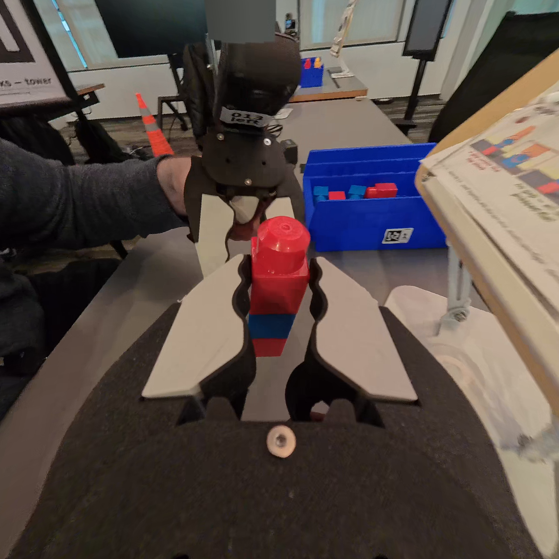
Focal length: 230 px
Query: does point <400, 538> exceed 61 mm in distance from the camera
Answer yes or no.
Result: no
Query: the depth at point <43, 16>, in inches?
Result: approx. 141.7 in
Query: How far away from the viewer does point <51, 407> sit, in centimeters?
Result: approx. 26.1 cm
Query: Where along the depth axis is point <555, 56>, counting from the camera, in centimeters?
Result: approx. 18.5 cm
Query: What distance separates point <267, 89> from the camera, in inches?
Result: approx. 5.2 in
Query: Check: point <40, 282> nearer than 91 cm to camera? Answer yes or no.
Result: yes
